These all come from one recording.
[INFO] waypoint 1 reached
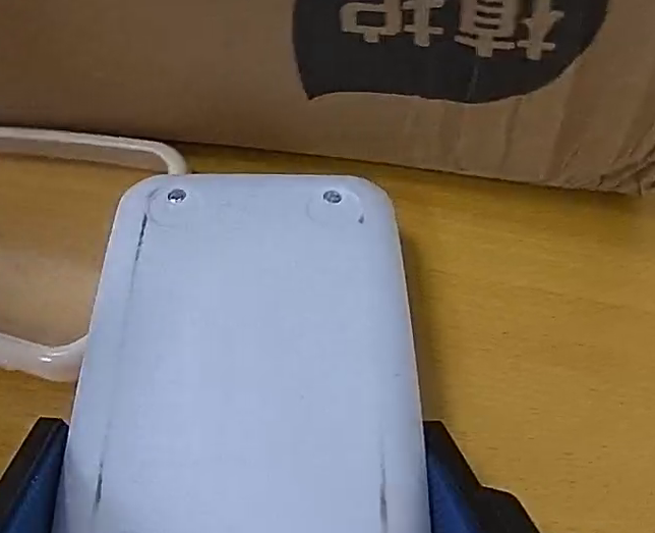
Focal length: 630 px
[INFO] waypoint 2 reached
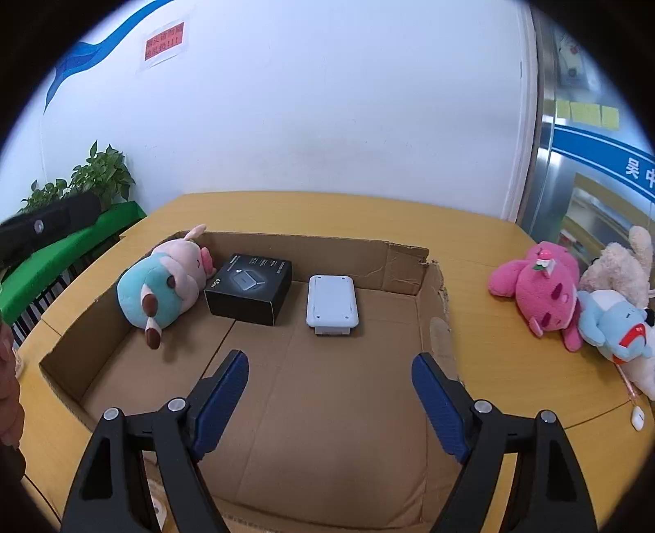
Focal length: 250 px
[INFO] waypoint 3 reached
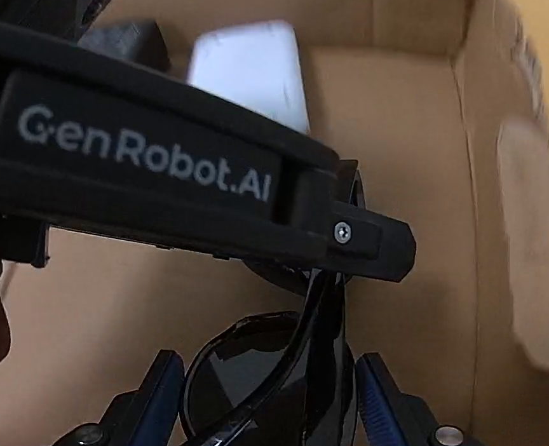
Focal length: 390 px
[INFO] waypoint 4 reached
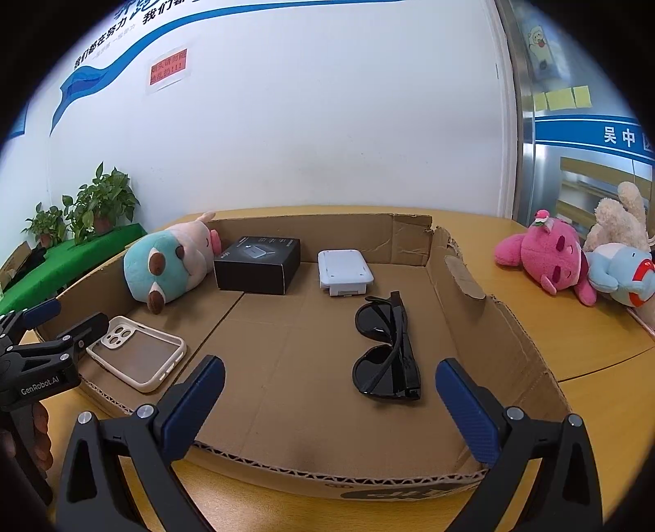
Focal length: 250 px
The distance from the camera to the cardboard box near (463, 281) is 0.198 m.
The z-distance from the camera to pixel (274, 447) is 0.142 m.
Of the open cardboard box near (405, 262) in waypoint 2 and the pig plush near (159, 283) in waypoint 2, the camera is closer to the pig plush.
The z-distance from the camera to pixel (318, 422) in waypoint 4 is 0.162 m.
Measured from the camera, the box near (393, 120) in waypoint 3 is 0.194 m away.
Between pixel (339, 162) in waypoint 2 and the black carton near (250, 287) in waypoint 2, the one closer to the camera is the black carton near (250, 287) in waypoint 2.
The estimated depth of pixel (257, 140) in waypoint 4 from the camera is 0.816 m.
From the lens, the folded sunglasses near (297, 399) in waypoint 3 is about 0.099 m away.
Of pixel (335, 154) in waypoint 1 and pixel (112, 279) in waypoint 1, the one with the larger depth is pixel (335, 154) in waypoint 1.
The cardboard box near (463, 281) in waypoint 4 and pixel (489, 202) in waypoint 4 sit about 0.866 m from each other.
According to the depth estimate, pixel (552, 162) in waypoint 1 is 0.155 m from the camera.
